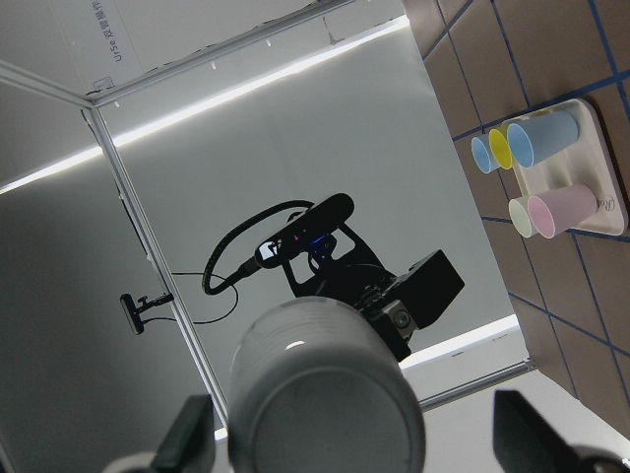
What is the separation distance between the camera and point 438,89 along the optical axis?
4.126 feet

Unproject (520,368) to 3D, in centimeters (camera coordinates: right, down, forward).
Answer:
(61.3, 39.6, 138.0)

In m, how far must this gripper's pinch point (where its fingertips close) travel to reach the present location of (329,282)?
0.170

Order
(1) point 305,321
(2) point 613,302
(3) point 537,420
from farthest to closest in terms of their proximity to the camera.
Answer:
1. (2) point 613,302
2. (1) point 305,321
3. (3) point 537,420

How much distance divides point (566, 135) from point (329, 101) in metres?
1.956

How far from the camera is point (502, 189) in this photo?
1.092m

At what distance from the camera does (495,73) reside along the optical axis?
2.973ft

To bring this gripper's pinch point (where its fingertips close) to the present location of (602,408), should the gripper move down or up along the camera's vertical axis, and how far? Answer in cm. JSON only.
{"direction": "down", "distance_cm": 32.5}

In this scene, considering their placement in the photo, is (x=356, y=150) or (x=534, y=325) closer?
(x=534, y=325)

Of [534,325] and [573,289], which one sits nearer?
[573,289]

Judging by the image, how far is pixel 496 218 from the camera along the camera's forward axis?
1.206m

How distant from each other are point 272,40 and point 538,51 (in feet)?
2.816

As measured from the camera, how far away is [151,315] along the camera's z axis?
1434 mm

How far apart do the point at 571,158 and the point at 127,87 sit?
1.146 metres

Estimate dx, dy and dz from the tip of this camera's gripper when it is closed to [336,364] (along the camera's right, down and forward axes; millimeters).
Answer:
(-6, -20, -24)

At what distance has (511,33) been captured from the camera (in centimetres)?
79.4

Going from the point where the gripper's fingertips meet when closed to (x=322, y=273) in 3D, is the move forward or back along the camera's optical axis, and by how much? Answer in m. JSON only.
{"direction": "forward", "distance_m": 0.196}

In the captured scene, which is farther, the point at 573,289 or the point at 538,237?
the point at 538,237

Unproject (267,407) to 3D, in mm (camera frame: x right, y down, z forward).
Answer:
(-15, 50, 135)

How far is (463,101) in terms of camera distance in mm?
1119

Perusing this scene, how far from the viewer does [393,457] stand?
0.463ft

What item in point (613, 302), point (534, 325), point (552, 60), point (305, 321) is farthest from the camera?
point (534, 325)

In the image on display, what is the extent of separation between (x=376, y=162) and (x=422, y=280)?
2375 mm

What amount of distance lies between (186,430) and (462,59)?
1082 millimetres

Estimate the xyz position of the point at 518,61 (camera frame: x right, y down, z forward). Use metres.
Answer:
(0.356, -0.310, 0.808)

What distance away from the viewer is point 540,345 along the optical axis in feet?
4.075

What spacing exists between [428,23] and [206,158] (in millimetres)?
1703
